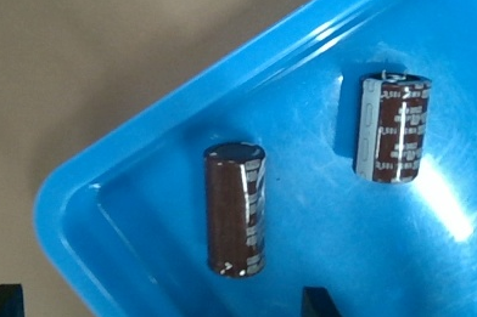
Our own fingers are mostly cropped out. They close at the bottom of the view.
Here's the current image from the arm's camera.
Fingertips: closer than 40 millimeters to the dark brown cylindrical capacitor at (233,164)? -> No.
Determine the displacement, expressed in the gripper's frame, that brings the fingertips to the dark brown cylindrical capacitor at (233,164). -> Right: 28 millimeters, up: 44 millimeters, forward: 52 millimeters.
